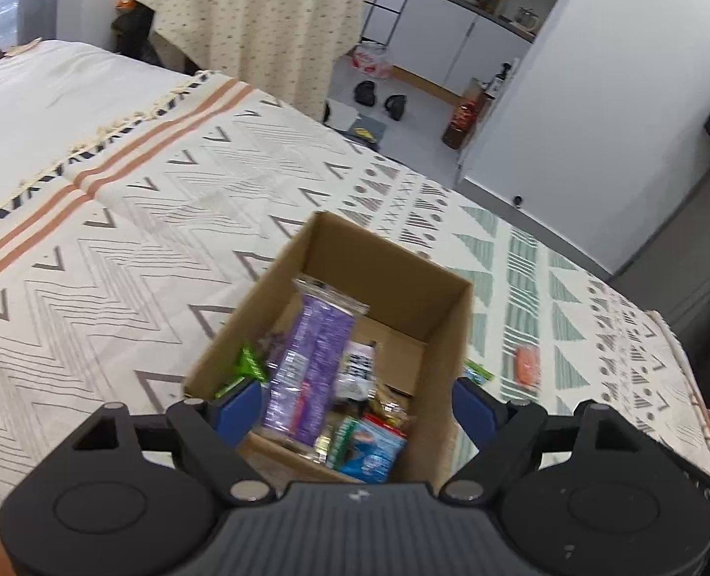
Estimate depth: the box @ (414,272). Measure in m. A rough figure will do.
0.32m.
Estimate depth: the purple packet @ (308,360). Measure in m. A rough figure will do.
0.24m.
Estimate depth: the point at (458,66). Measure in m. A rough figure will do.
2.12m.
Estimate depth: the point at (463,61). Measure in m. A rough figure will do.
2.08m.
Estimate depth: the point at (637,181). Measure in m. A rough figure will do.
1.16m.
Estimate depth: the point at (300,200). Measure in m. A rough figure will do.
0.47m.
